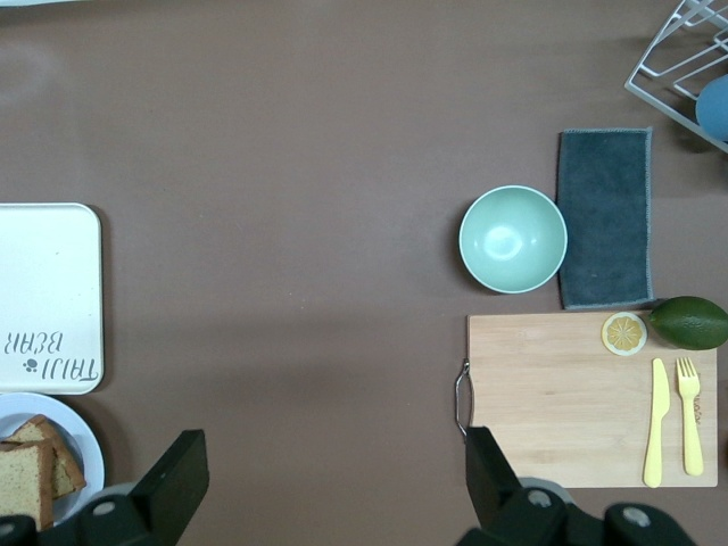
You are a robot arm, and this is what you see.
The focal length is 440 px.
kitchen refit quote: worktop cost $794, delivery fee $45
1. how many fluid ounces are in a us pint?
16 fluid ounces
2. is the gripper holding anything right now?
no, its black jaws are open with nothing between them.
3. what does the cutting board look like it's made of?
light-coloured wood
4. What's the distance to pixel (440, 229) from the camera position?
Around 23.5 in.
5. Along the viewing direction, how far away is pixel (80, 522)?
Around 3.9 in.
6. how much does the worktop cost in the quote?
the worktop costs $794.
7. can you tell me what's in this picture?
it's a brownish tabletop seen from above with a cutting board holding cutlery, a lemon slice and an avocado-like fruit, plus a mint green bowl, a dark blue-grey cloth, a white tray, a plate of bread and part of a white wire rack.
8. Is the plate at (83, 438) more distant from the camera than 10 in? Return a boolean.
True
